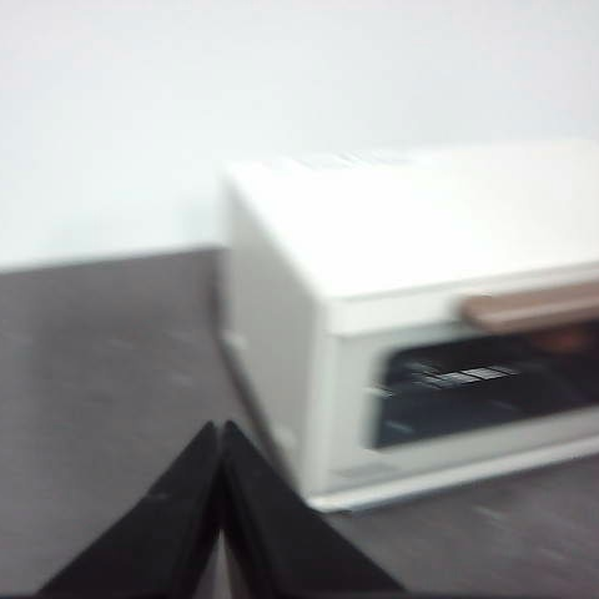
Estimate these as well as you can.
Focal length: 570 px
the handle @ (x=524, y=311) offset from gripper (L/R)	Right 16.4 centimetres.
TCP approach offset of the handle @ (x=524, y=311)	18.3 centimetres.
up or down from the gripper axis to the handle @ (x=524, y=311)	Down.
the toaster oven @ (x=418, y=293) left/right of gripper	Right.
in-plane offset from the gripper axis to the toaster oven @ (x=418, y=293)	Right 10.8 centimetres, down 3.6 centimetres.
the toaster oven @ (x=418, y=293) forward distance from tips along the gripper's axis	19.1 centimetres.
